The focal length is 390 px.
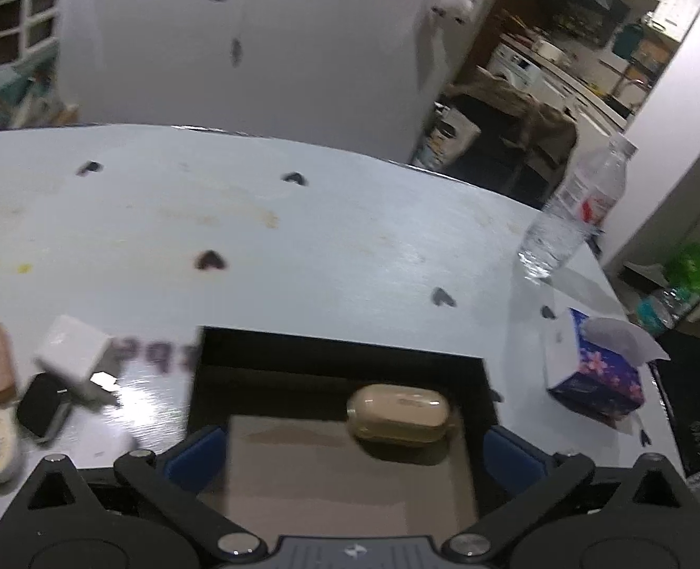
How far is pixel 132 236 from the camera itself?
1.083 ft

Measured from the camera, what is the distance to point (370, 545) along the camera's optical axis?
55 mm

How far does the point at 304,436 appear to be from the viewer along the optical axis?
0.26 metres

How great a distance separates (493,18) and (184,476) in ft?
10.98

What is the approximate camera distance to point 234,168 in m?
0.44

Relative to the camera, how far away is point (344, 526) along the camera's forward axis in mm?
220

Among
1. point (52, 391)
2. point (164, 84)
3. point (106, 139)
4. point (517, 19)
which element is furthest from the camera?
point (517, 19)

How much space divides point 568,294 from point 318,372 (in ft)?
1.30

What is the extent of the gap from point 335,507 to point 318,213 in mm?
300

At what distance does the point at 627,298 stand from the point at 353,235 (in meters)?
1.64

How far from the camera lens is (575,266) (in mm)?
544

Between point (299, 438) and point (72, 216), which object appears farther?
point (72, 216)

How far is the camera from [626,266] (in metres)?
1.49

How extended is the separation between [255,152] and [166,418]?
35.1cm

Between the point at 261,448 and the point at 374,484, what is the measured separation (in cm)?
8.3

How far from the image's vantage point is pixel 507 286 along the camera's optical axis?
1.462 ft

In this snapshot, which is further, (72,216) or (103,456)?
(72,216)

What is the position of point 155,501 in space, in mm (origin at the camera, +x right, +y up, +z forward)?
(-41, -44, 65)

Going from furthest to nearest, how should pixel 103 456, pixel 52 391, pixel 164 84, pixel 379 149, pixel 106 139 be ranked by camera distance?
pixel 379 149, pixel 164 84, pixel 106 139, pixel 52 391, pixel 103 456

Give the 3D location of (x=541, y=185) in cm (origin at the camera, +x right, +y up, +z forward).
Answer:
(59.9, 32.9, 111.7)

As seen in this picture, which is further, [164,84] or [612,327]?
[164,84]

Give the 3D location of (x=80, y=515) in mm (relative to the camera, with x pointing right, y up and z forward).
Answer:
(-54, -42, 53)

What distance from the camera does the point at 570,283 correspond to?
1.665 feet
